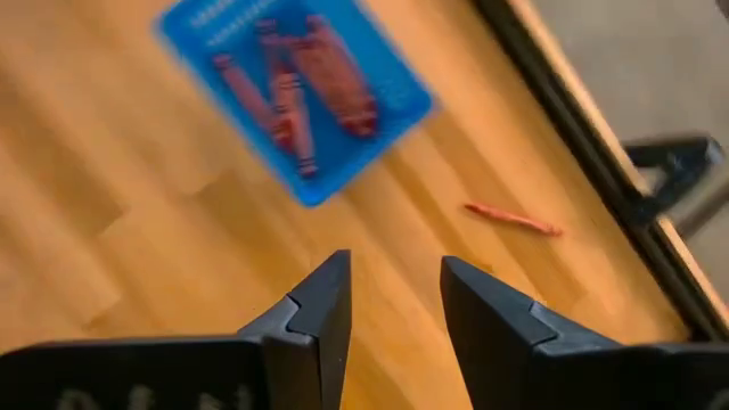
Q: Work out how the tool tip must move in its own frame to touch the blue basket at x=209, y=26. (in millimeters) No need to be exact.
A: left by 124, up by 82, forward by 185
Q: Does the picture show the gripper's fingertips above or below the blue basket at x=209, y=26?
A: below
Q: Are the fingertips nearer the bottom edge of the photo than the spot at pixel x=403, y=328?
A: no
